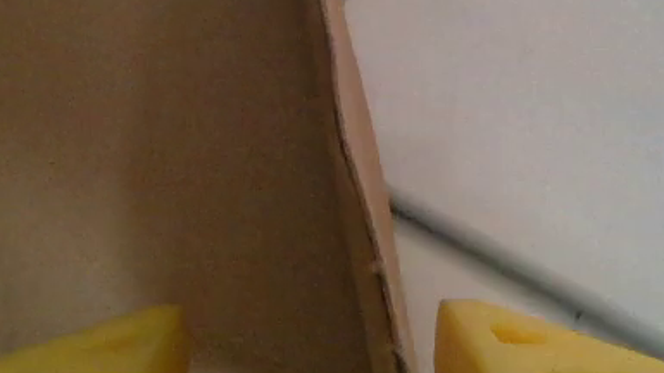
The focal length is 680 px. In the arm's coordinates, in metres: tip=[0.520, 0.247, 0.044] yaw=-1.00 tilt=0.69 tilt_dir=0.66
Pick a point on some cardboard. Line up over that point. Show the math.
Cardboard: pixel (57, 102)
Going straight down, the gripper lands at: (321, 319)
Offset right in the picture ≈ -0.049 m
Offset up in the picture ≈ 0.040 m
Picture right, in the arm's axes = (cos(yaw), sin(yaw)) = (cos(-1.00), sin(-1.00)) = (0.540, -0.841)
Picture up, in the arm's axes = (-sin(yaw), cos(yaw)) = (0.841, 0.540)
Move = offset right × picture right + offset up × picture up = -0.049 × (0.540, -0.841) + 0.040 × (0.841, 0.540) = (0.007, 0.063) m
Goal = tip + move = (0.520, 0.247) + (0.007, 0.063) = (0.527, 0.310) m
Length of the move = √(0.007² + 0.063²) = 0.063 m
Lined up to begin with (within 0.02 m)? 0.063 ≥ 0.02, so no
